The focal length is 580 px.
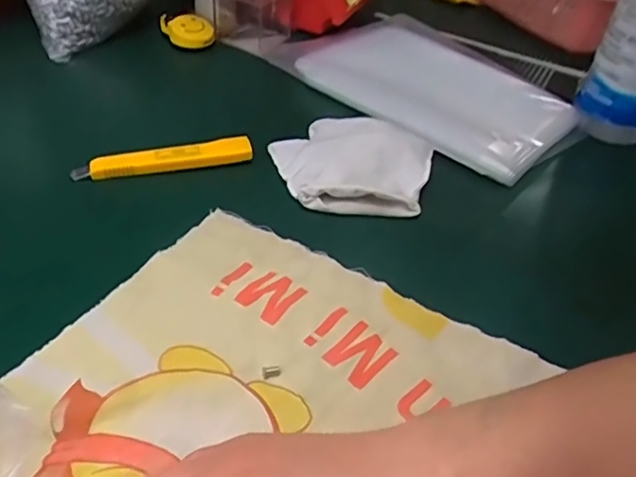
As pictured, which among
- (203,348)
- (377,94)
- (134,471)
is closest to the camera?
(134,471)

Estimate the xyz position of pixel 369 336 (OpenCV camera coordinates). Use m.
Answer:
(0.029, 0.055, 0.325)

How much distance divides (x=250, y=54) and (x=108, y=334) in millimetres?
341

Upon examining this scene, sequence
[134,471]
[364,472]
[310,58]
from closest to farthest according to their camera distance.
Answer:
[364,472]
[134,471]
[310,58]

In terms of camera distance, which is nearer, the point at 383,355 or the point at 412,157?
the point at 383,355

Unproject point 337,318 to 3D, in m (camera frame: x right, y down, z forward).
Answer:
(0.011, 0.046, 0.332)

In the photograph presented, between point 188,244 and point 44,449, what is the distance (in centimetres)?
14.2

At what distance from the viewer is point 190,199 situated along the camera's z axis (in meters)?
0.48

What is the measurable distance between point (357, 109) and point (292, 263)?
18.0cm

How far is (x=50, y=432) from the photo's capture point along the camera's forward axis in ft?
0.89

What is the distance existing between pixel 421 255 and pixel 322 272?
4.48 inches

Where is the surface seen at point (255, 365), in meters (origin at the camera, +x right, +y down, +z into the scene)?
(-0.033, 0.067, 0.307)

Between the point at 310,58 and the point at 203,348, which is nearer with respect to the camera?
the point at 203,348

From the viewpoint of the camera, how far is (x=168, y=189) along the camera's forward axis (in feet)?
1.60

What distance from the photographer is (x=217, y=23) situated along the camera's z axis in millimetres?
582

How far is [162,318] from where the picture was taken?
1.072 ft

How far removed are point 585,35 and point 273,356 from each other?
50.9 centimetres

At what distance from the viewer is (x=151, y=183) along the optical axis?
19.25 inches

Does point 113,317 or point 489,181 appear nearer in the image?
point 113,317

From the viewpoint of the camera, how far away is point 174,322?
0.33 meters

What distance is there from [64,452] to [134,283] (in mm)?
104

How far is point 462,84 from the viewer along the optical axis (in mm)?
536

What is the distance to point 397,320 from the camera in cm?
33.3
